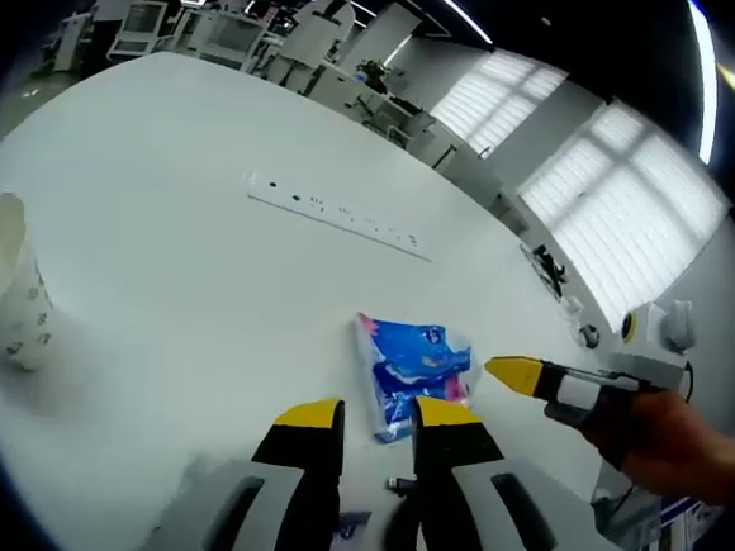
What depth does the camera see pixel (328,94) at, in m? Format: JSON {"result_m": 2.40}
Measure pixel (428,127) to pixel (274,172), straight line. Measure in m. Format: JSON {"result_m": 2.99}
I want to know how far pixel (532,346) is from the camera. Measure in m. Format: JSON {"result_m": 0.49}
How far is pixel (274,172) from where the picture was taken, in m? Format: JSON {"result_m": 0.32}
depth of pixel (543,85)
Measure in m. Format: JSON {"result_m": 2.22}
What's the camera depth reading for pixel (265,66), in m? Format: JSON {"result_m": 1.79}
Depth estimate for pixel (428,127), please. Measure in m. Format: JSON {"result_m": 2.72}
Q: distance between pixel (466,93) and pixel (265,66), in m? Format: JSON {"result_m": 3.06}
